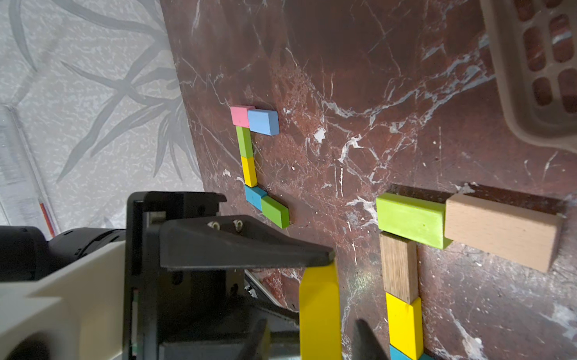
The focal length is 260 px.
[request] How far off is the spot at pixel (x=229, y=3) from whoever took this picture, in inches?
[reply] 15.2 inches
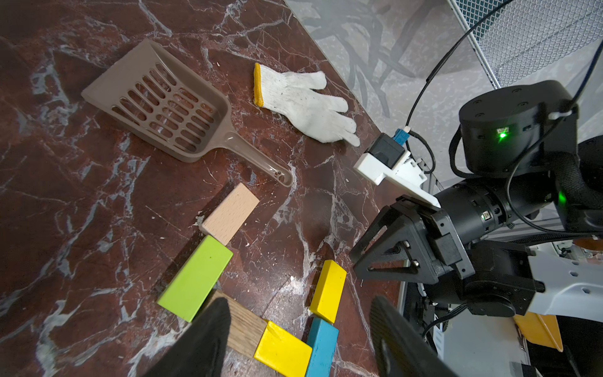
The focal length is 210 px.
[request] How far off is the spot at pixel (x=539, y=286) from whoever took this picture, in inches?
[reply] 10.3 inches
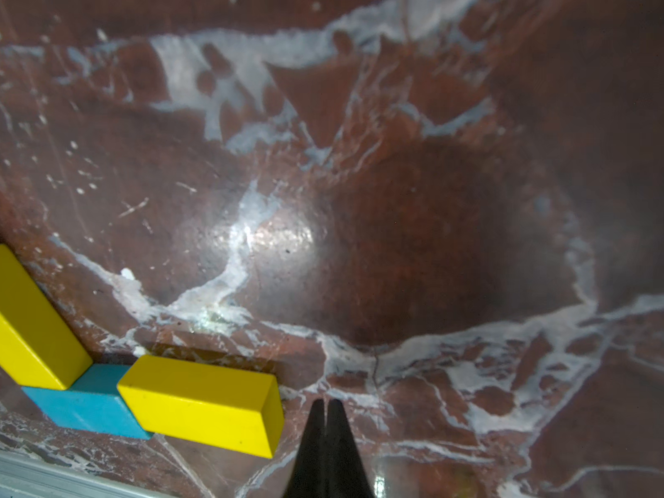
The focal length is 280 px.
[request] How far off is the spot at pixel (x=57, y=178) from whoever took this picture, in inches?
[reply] 3.2 inches
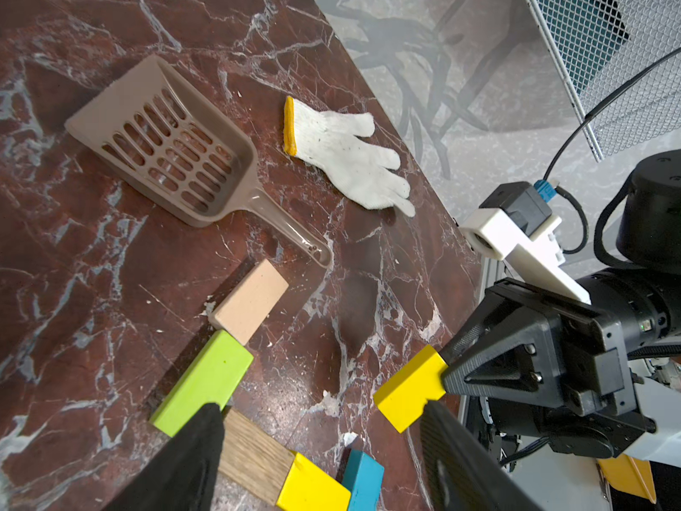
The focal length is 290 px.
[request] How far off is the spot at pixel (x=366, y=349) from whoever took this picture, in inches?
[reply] 11.6 inches
